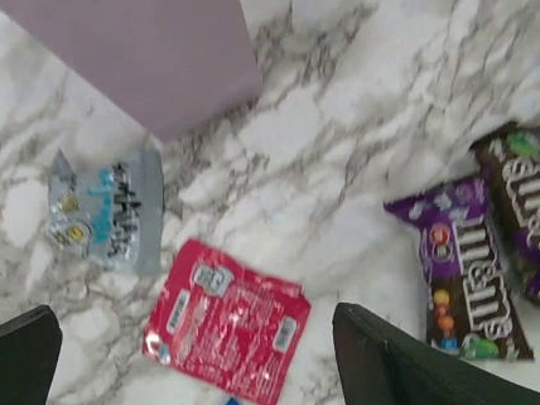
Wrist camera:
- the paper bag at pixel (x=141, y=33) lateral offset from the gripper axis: left: 1.0 inches
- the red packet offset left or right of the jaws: right: 0.5 inches
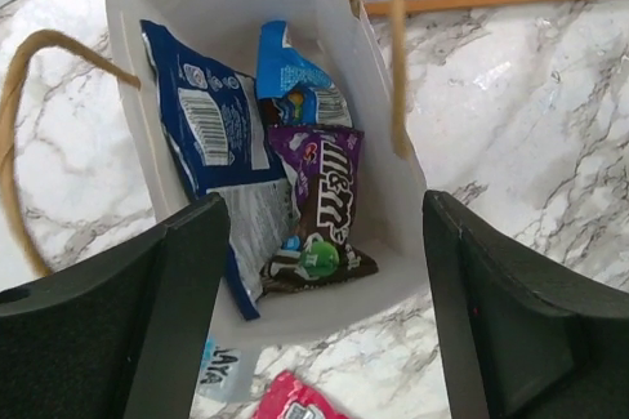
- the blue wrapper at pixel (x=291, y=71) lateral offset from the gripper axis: left: 0.9 inches
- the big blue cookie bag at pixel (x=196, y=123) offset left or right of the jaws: left: 2.4 inches
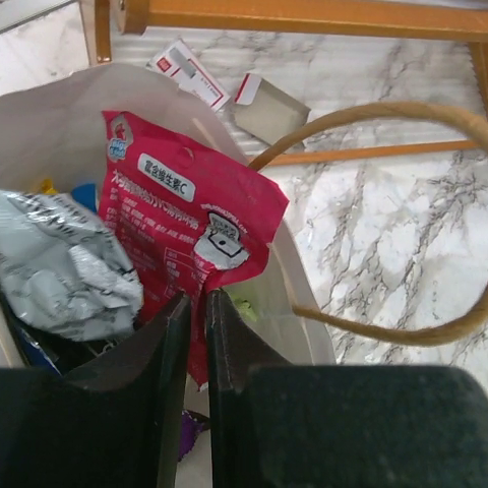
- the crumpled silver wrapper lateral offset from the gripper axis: left: 1.9 inches
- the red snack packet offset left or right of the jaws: left: 0.2 inches
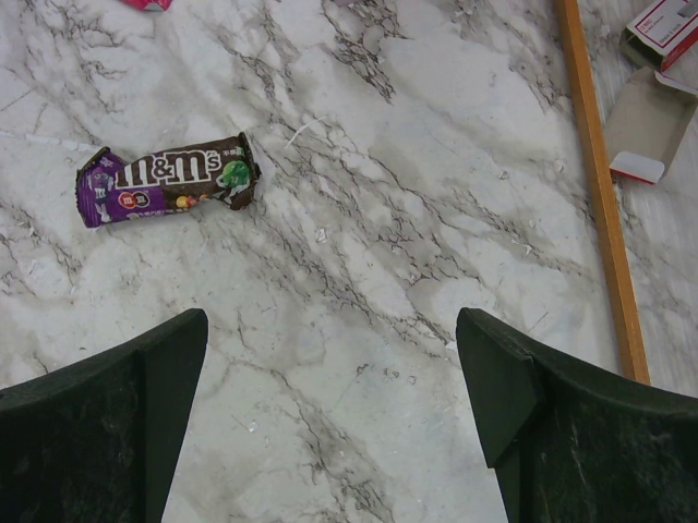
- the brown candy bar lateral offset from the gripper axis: left: 4.6 inches
